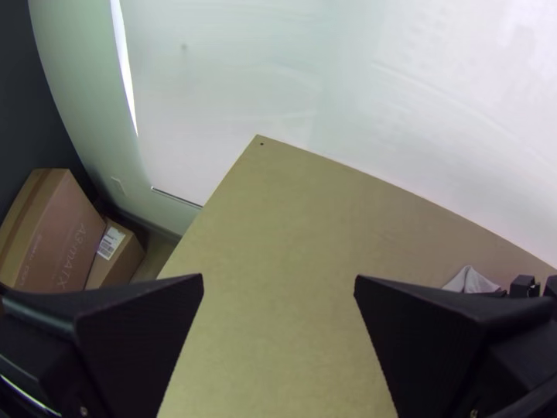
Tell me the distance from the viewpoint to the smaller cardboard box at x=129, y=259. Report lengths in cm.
Approx. 112.4 cm.
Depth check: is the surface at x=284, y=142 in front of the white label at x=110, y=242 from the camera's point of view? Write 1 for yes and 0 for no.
1
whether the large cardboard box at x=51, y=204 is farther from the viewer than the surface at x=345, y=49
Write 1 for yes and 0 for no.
1
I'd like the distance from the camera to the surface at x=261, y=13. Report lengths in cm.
Approx. 37.6 cm.
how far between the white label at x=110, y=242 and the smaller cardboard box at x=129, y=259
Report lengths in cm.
Approx. 12.9 cm.
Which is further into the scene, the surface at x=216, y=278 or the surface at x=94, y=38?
The surface at x=94, y=38.
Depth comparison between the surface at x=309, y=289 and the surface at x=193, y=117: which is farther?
The surface at x=193, y=117.
